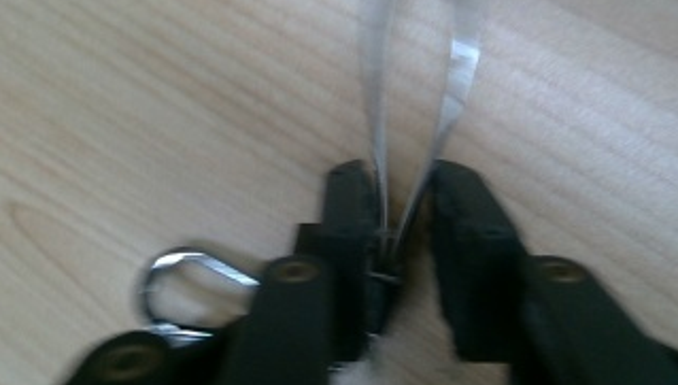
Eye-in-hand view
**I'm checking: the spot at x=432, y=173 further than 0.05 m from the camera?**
Yes.

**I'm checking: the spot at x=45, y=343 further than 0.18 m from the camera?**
No.

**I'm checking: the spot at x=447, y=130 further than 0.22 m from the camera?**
No.

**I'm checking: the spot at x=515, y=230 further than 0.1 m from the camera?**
No.

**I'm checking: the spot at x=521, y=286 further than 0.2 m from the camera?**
No.

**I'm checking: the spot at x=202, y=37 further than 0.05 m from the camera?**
Yes.

